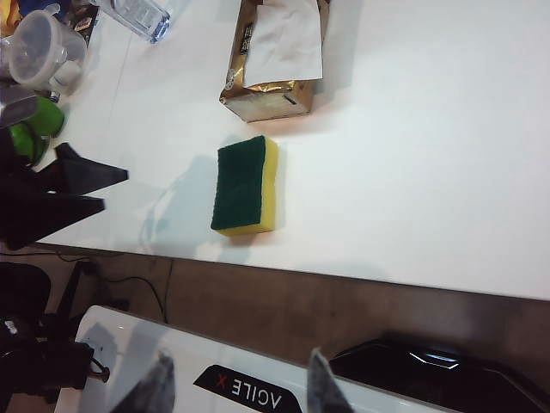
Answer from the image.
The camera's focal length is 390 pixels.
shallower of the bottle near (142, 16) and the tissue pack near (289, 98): The tissue pack
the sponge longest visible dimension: 0.107 m
